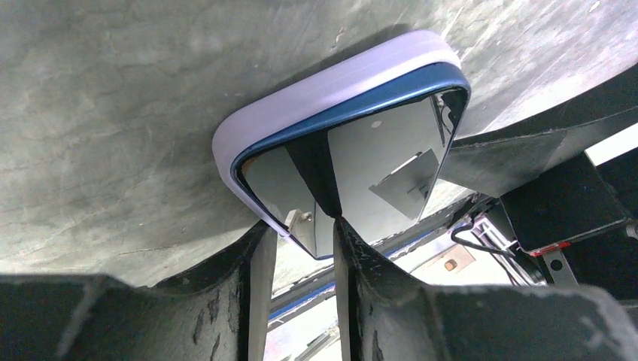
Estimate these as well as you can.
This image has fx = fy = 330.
Can you tell me which is farther away, the surface at <51, 247> or the surface at <147, 272>?
(A) the surface at <147, 272>
(B) the surface at <51, 247>
Answer: (A) the surface at <147, 272>
I want to know how far the surface at <219, 38> is from the surface at <256, 152>. [metres] Roughly is fine.
Answer: 0.03 m
Compare the depth of the surface at <623, 288> and the surface at <219, 38>; which is closer to the camera?
(A) the surface at <623, 288>
(B) the surface at <219, 38>
Answer: (B) the surface at <219, 38>
What's the depth of the surface at <256, 152> in this frame?
(A) 0.09 m
(B) 0.13 m
Answer: (A) 0.09 m
Give the depth of the surface at <285, 111> relative to the camera.
(A) 0.09 m
(B) 0.04 m
Answer: (A) 0.09 m
Determine whether the surface at <208, 112> is located at a distance greater than 0.1 m from the camera.
(A) Yes
(B) No
Answer: (B) No
Can you estimate how far the surface at <285, 111> is from the surface at <623, 288>?
(A) 0.11 m
(B) 0.03 m
(C) 0.06 m
(D) 0.19 m
Answer: (D) 0.19 m
